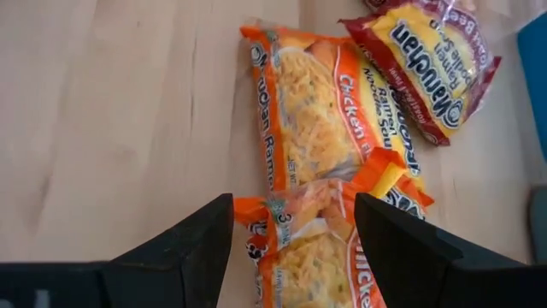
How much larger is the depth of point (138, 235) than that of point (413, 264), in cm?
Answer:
7.7
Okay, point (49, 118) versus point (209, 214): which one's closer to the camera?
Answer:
point (209, 214)
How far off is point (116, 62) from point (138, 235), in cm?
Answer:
10.2
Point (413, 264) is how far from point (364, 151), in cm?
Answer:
9.7
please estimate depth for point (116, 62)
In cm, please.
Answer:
16.4
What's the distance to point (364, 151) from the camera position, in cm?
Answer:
16.1
